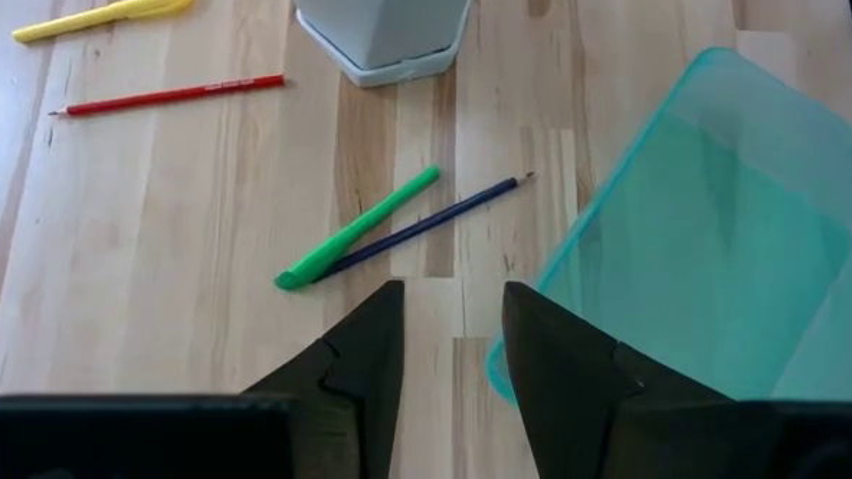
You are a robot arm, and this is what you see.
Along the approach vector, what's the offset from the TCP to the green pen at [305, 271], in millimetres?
187 mm or so.

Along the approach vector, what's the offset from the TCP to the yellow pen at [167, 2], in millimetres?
299 mm or so.

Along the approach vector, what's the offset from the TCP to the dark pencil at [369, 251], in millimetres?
200 mm or so.

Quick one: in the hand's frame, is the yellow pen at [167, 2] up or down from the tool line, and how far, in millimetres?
The up/down move of the end effector in its own frame that lines it up with the yellow pen at [167, 2] is 95 mm up.

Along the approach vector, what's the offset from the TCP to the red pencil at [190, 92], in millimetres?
261 mm or so.

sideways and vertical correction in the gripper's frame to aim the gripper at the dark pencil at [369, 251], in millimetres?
Go 45 mm to the left and 72 mm down.

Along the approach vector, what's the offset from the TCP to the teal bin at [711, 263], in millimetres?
201 mm or so.

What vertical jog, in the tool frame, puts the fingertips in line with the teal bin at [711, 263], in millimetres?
For the arm to point straight at the teal bin at [711, 263], its up/down shift in the gripper frame is 82 mm down.

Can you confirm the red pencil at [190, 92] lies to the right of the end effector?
No.

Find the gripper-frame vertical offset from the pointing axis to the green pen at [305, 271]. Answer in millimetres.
The up/down move of the end effector in its own frame that lines it up with the green pen at [305, 271] is 81 mm down.

